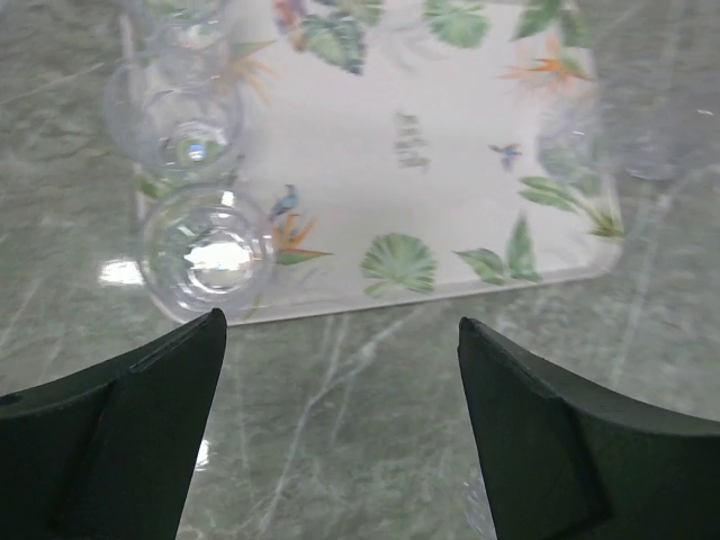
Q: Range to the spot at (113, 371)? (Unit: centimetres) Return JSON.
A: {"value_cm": 9.3}
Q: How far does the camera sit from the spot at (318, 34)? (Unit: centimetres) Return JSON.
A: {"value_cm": 40.0}
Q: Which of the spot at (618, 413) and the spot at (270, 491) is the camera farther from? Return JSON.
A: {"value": "spot at (270, 491)"}
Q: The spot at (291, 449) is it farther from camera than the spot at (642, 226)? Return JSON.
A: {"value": false}
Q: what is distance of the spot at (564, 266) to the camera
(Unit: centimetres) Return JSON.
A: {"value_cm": 44.2}
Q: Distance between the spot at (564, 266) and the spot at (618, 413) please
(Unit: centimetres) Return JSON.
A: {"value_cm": 40.7}
